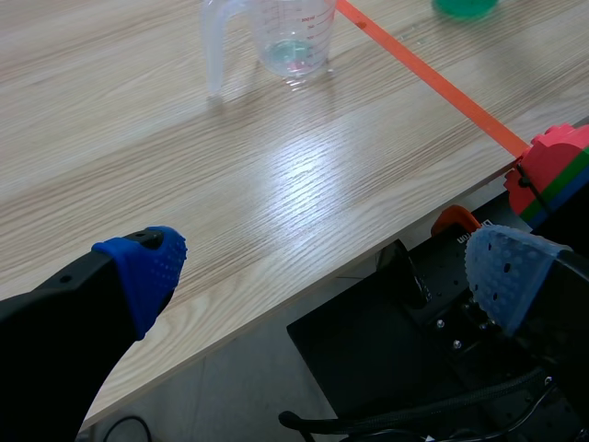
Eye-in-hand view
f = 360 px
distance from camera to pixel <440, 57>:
0.373m
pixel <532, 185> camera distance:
0.297m
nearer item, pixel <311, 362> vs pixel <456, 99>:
pixel <456, 99>
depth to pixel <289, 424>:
0.479m
